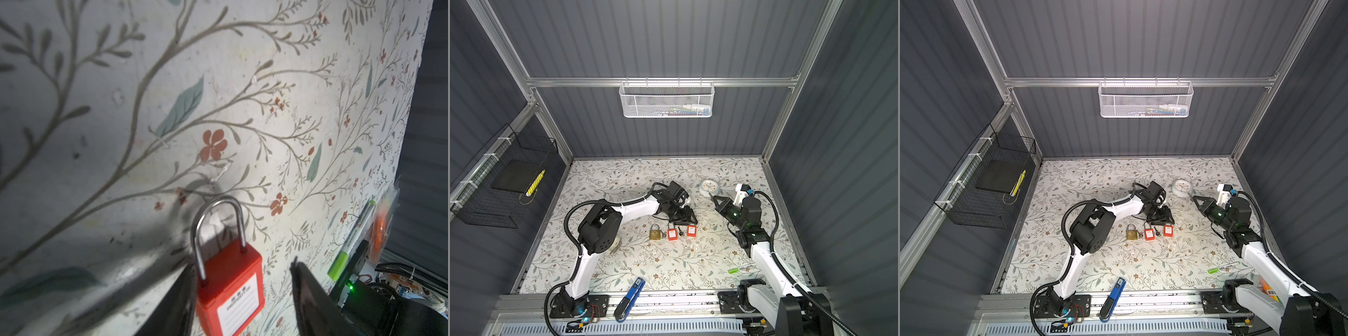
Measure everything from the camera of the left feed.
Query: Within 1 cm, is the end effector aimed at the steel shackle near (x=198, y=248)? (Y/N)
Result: N
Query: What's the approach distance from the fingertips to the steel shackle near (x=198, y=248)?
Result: 6 mm
